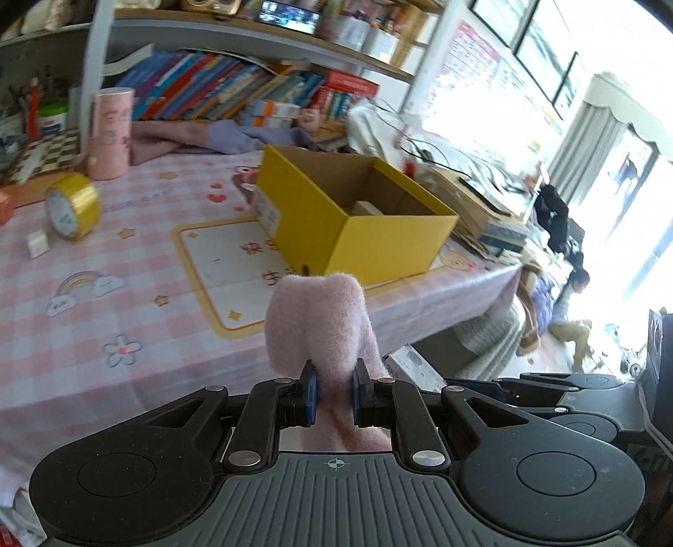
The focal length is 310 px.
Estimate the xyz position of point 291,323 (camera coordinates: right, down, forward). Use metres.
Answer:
(-0.021, 0.015, 0.141)

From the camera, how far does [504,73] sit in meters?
1.426

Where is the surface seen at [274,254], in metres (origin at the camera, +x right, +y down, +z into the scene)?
(-0.088, -0.050, 0.426)

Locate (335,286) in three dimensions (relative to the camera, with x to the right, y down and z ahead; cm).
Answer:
(-0.1, -0.2, 14.1)

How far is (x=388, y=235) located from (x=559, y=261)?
8.106ft

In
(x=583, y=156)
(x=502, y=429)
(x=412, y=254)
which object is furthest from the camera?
(x=583, y=156)

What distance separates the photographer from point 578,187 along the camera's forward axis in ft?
9.051

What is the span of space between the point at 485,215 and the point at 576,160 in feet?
11.332

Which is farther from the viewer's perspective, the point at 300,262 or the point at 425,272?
the point at 425,272

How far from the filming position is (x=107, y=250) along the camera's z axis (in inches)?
12.55

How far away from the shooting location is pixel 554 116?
2.140m

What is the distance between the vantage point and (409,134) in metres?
0.833

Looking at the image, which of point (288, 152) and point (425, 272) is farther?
point (425, 272)

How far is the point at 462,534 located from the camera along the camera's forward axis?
1.48 inches

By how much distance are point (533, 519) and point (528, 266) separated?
1593 millimetres

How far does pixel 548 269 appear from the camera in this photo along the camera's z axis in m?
1.821

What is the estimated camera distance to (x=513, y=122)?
1866mm

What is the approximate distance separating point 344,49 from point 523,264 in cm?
120.2

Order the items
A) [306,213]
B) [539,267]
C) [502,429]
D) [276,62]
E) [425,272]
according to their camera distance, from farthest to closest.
[539,267] > [276,62] > [425,272] > [306,213] > [502,429]

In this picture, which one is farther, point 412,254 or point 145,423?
point 412,254

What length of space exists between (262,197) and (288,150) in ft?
0.283

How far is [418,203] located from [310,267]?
24.6cm

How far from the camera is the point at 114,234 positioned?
1.120ft
